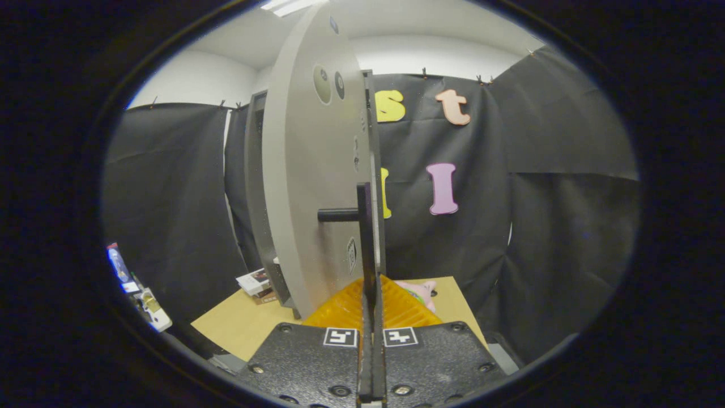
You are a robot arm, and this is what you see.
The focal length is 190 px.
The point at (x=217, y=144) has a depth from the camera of 92 cm.
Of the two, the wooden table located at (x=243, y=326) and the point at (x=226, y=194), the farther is the point at (x=226, y=194).
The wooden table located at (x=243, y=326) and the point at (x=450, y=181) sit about 133 cm from each other.
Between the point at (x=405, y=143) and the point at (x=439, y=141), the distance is 20 cm.
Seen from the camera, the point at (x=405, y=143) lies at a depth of 102 cm.
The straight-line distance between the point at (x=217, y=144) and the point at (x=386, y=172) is 124 cm.
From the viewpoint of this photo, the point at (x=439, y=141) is 98 cm away.
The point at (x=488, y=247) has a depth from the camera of 102 cm.
